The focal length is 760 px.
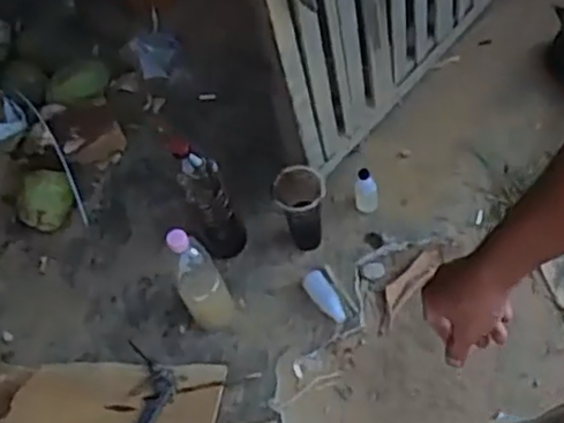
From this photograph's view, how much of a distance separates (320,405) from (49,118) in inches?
33.05

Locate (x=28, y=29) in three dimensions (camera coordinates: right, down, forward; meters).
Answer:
(-0.575, -0.413, 1.736)

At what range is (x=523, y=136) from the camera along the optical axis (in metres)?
1.520

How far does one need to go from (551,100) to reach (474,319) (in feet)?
3.300

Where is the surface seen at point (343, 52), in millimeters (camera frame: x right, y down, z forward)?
(104, -270, 1281)

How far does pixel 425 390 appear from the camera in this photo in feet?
4.335

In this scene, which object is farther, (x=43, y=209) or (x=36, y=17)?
(x=36, y=17)

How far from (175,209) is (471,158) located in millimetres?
589

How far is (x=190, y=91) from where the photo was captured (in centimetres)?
168.9

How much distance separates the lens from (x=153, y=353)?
134.7 cm

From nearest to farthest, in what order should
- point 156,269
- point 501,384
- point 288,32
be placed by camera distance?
point 288,32, point 501,384, point 156,269

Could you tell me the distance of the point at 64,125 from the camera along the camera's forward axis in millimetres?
1644

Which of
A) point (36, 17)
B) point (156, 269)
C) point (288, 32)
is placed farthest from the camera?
point (36, 17)

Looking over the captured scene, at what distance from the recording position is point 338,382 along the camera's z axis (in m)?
1.323

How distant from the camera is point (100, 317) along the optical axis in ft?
4.652

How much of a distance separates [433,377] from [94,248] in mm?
696

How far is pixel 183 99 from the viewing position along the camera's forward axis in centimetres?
169.4

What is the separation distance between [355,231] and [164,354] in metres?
0.417

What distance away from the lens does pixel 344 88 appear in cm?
132.7

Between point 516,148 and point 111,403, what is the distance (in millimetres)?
914

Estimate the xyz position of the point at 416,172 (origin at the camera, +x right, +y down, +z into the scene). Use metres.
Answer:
(0.272, -0.079, 1.522)

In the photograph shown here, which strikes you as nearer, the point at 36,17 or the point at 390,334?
the point at 390,334

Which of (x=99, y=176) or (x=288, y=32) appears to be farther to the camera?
(x=99, y=176)
